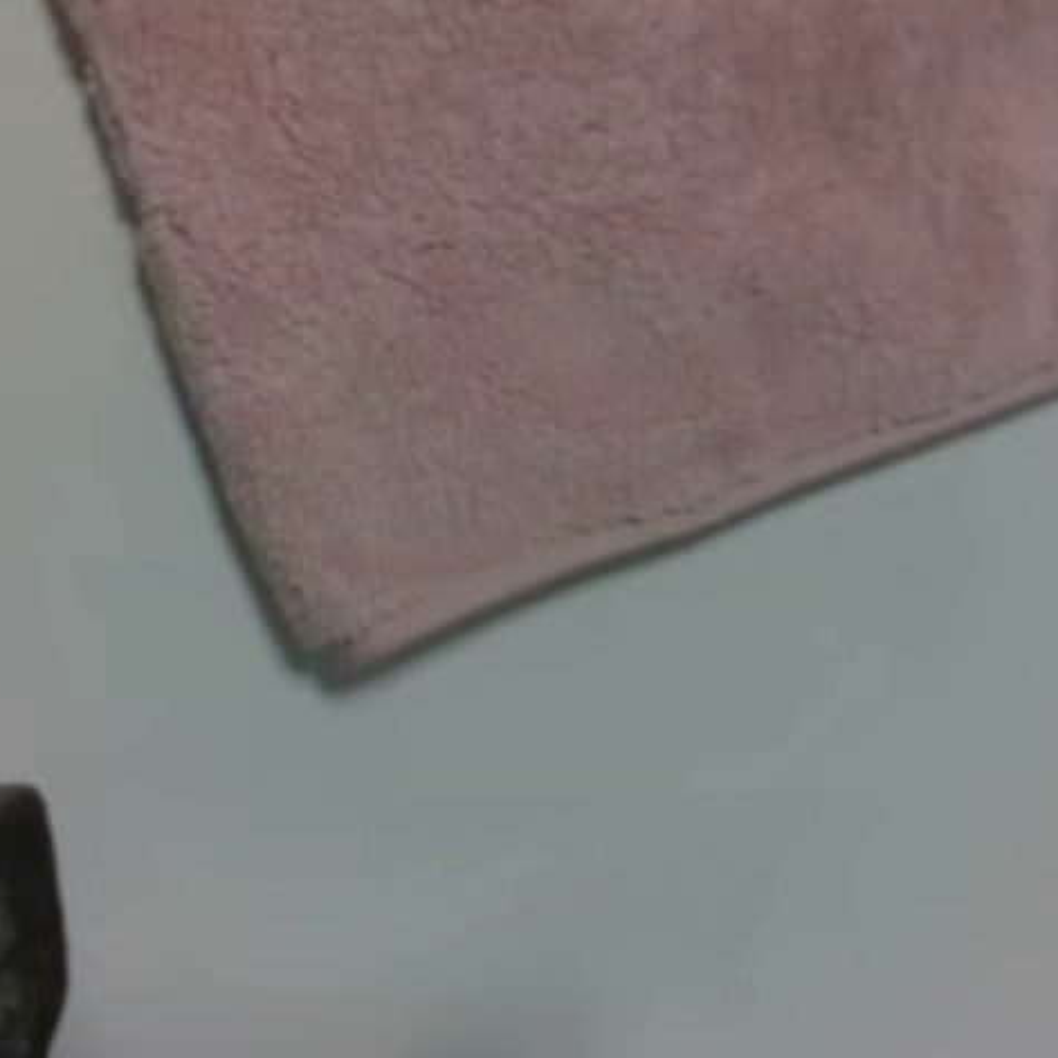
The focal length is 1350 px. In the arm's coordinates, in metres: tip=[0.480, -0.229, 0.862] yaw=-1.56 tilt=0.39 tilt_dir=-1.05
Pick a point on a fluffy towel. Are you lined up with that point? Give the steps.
Fluffy towel: at (544, 272)
Where the gripper would land: (327, 587)
Offset right in the image ≈ 0.042 m
Offset up in the image ≈ 0.051 m
Image right, in the arm's axes = (cos(yaw), sin(yaw)) = (cos(-1.56), sin(-1.56)) = (0.011, -1.000)
Image up, in the arm's axes = (-sin(yaw), cos(yaw)) = (1.000, 0.011)
Move = offset right * image right + offset up * image up = 0.042 * (0.011, -1.000) + 0.051 * (1.000, 0.011) = (0.051, -0.041) m
Target = tip + move = (0.480, -0.229) + (0.051, -0.041) = (0.531, -0.270) m
Distance to move = sqrt(0.051^2 + (-0.041)^2) = 0.065 m
Lined up (within 0.02 m)? 0.065 >= 0.02, so no
